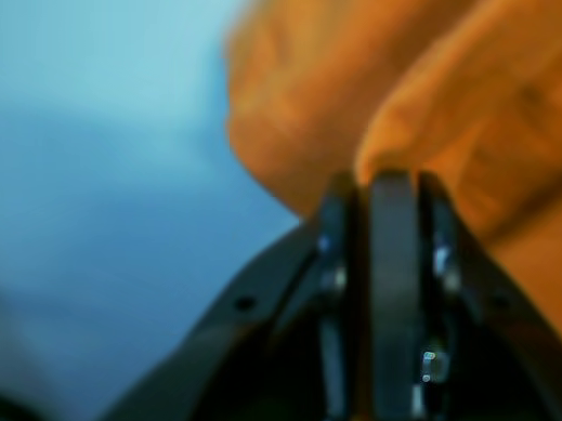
What distance separates point (459,3) from the camera (cm)? Return JSON.

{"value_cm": 15.0}

Report the depth value at point (131,308). Answer in cm. Return JSON.

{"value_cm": 29.5}

Check which of point (179,17) and point (314,236) is farther from the camera. Return JSON.

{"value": "point (179,17)"}

Find the distance between point (210,343) and the camera. Answer in cm. Return JSON.

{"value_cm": 7.9}

Estimate the camera's range to point (22,271). Answer in cm. Return JSON.

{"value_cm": 31.5}

